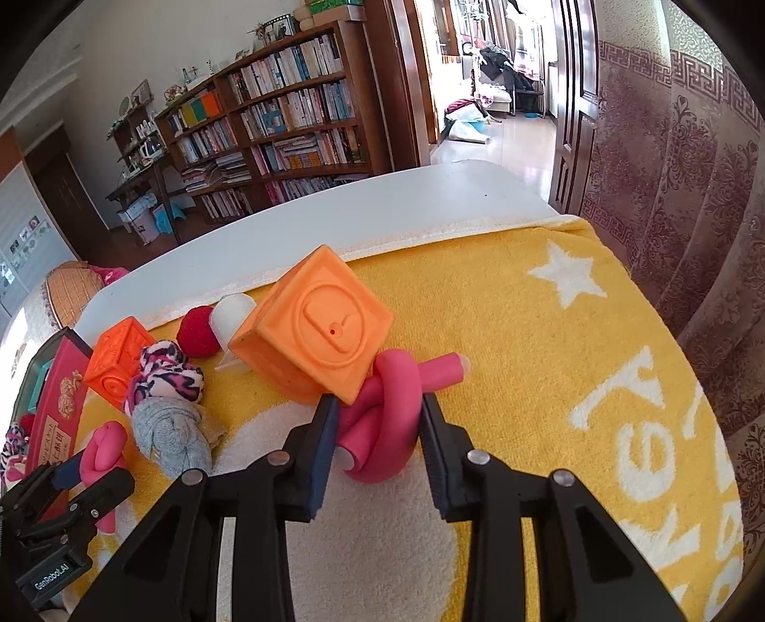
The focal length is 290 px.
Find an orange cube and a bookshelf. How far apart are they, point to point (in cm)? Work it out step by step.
Orange cube: pixel (314, 335), depth ~ 11.3 cm
Bookshelf: pixel (285, 124), depth ~ 124.7 cm
Gap in the image plane ~ 118.7 cm
Depth gap = 124.7 - 11.3 = 113.4 cm
Straight-line distance = sqrt(gap in the image plane**2 + depth gap**2) = sqrt(118.7**2 + 113.4**2) = 164.2 cm
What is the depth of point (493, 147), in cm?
221.3
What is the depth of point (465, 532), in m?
0.100
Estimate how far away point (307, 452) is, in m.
0.082
